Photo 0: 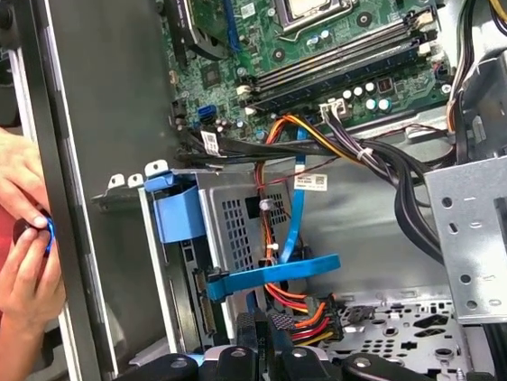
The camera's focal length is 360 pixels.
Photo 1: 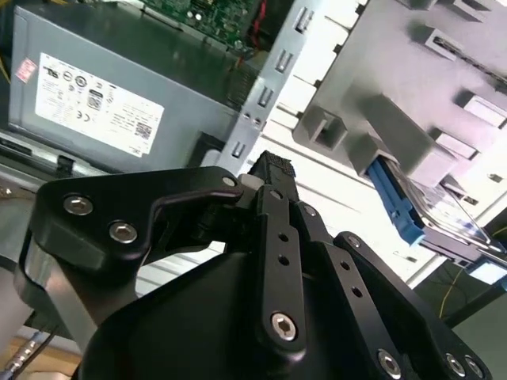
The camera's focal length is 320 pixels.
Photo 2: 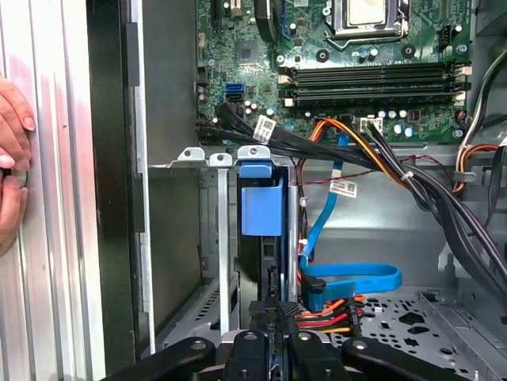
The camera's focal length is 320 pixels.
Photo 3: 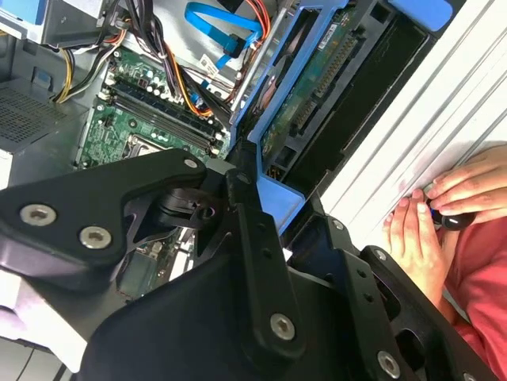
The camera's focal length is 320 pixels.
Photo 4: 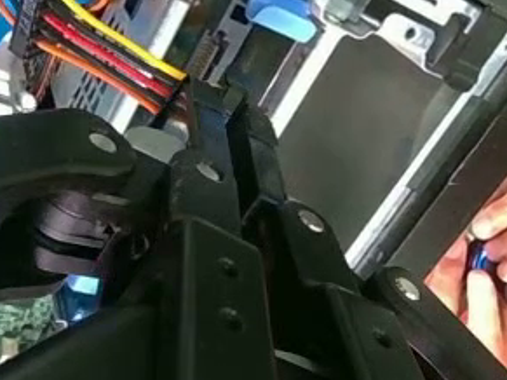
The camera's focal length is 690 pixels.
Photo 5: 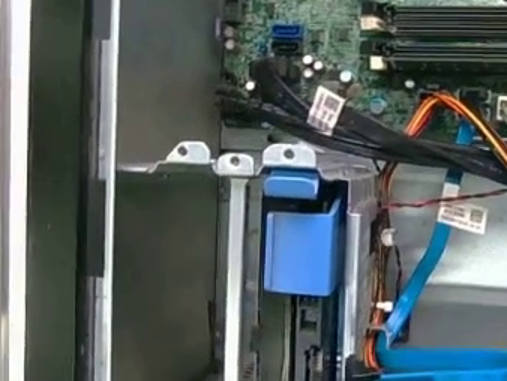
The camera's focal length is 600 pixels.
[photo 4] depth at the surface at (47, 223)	111 millimetres
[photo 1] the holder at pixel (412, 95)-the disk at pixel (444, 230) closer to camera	the disk
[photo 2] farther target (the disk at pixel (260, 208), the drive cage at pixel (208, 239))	the drive cage
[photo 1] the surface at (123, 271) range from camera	70 millimetres
